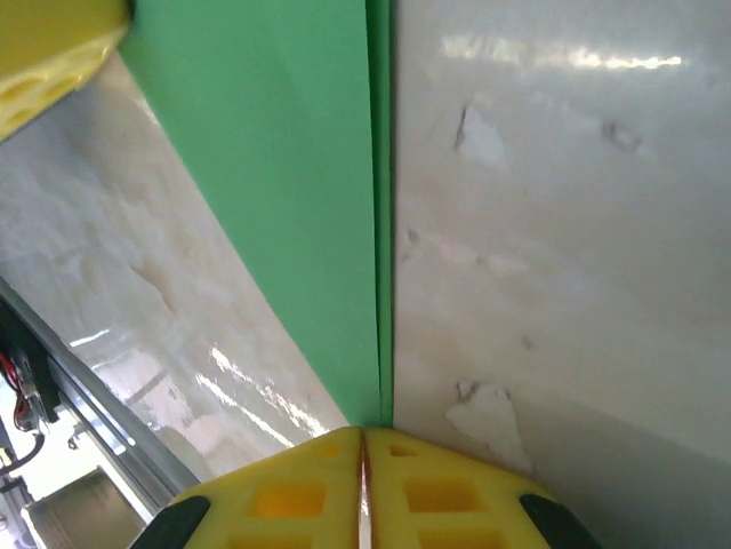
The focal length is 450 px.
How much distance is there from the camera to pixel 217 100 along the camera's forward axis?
0.088 m

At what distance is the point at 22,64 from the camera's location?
83 millimetres

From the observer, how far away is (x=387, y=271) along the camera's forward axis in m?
0.074

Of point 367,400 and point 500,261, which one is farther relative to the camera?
point 367,400

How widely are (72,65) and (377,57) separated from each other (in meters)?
0.074

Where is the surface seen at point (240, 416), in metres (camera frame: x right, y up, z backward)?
(-0.036, -0.040, -0.130)

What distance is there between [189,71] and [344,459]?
81 millimetres

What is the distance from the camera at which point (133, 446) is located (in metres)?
0.226

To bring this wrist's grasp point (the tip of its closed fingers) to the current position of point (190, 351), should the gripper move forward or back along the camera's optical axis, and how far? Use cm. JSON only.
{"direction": "forward", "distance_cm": 4.4}

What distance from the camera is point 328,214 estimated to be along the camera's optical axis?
7.9 cm

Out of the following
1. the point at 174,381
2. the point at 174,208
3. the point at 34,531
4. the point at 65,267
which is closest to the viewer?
the point at 174,208

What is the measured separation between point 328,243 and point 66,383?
28.8 centimetres

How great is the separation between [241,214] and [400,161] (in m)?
0.044

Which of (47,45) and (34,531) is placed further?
(34,531)

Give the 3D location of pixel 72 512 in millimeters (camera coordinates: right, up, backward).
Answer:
(-167, -133, -254)

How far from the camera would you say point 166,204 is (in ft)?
0.383

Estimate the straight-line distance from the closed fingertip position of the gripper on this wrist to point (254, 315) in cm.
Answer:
4.0

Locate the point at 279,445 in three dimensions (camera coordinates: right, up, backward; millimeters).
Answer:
(-23, -44, -119)

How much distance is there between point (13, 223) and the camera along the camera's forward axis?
0.236 meters

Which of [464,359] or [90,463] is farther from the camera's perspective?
[90,463]

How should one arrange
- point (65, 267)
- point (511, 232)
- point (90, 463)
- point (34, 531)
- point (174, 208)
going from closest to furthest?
point (511, 232), point (174, 208), point (65, 267), point (34, 531), point (90, 463)

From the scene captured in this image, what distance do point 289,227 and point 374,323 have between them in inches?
0.99

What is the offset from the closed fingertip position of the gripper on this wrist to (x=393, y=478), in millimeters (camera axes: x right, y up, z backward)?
(4, 5, 24)

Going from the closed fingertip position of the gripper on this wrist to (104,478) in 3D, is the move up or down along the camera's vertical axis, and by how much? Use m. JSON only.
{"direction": "down", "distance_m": 0.083}

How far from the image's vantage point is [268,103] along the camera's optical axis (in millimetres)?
79

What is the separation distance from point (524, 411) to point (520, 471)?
0.46 inches

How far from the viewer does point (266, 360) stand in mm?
109
